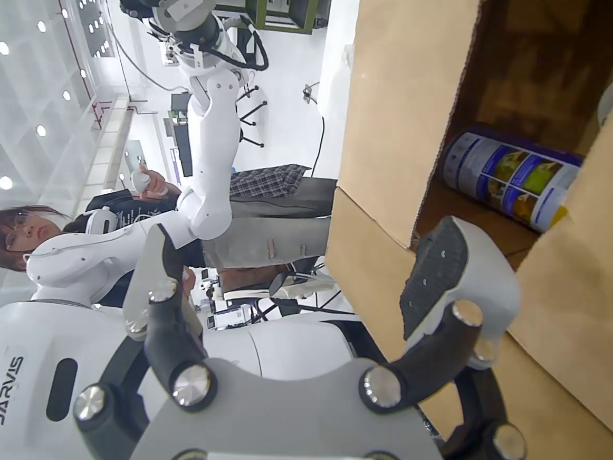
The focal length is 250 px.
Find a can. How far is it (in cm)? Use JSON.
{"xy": [521, 178], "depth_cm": 19.0}
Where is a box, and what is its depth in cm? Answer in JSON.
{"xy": [512, 37], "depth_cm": 22.0}
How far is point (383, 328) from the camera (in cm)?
23.9
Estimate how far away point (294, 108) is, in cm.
218.0
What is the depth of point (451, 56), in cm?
12.9
